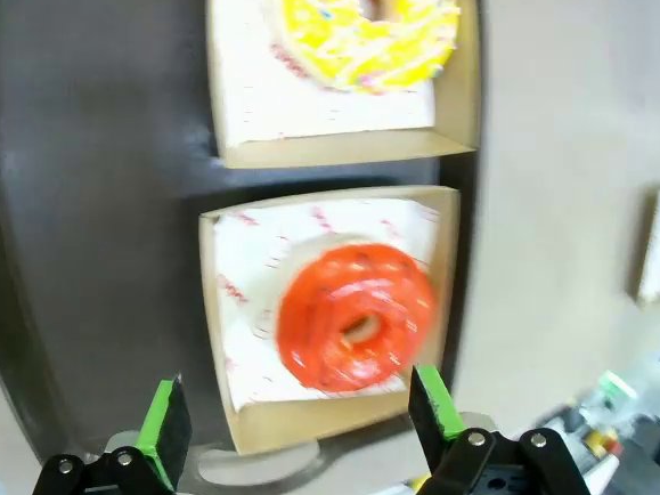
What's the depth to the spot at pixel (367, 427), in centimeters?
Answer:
About 28.1 cm.
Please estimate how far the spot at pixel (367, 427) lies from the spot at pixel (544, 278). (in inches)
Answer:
About 7.8 in.
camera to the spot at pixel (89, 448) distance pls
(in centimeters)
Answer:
About 22.1 cm.
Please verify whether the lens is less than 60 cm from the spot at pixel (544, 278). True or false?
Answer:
True.
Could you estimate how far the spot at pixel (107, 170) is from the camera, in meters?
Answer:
About 0.184 m.
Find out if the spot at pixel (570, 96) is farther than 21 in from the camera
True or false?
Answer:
False.
